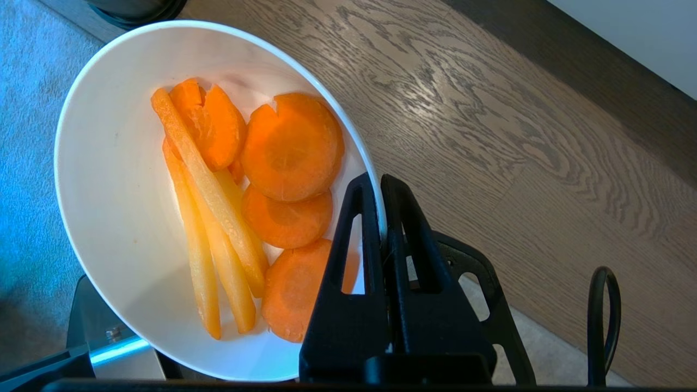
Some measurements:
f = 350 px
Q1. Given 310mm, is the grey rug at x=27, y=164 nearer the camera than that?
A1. nope

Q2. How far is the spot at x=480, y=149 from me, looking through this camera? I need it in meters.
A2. About 0.682m from the camera.

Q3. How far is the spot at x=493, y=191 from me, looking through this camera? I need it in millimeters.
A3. Maybe 694mm.

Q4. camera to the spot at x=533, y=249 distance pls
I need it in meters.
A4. Estimated at 0.709m.

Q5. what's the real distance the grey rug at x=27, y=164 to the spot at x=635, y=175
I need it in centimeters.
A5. Close to 126.7cm.

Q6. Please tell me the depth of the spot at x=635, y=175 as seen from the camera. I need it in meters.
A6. 0.668m, roughly.

